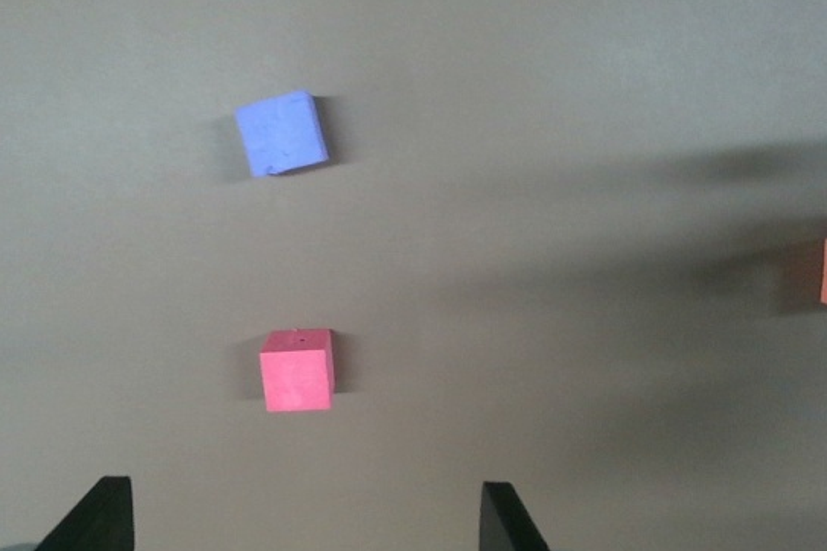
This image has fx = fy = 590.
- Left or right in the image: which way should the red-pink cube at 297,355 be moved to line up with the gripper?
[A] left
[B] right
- [B] right
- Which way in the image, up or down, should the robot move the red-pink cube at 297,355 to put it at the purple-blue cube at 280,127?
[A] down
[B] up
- [B] up
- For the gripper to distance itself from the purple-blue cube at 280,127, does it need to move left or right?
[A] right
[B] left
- [A] right
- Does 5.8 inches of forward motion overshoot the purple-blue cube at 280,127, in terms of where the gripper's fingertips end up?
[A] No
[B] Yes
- [A] No
